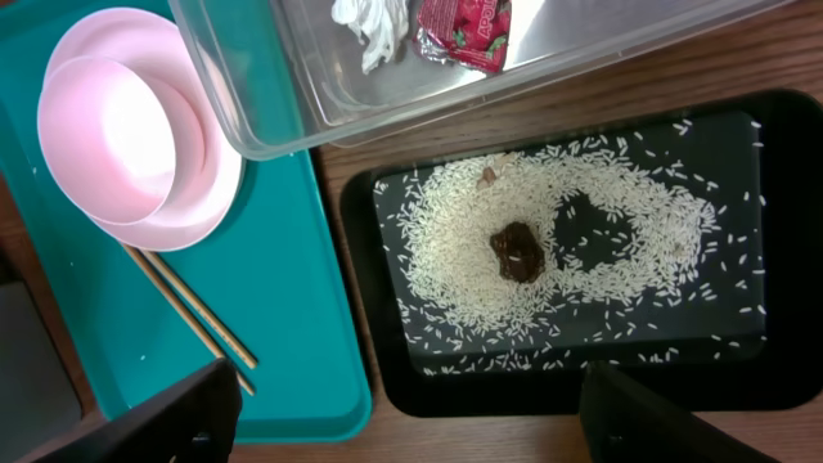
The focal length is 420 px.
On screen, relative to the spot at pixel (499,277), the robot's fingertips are lower.
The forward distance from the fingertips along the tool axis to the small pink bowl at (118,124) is 27.6 cm.
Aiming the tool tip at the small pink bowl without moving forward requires 24.3 cm left and 0.8 cm up.
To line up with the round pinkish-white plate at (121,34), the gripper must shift left.
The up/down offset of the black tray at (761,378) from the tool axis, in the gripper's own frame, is 13.1 cm down.
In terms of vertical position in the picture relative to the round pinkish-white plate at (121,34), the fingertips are further down.
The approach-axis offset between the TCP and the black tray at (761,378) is 13.7 cm.
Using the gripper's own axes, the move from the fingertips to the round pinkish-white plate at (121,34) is 22.2 cm left, 7.6 cm up and 27.8 cm forward.
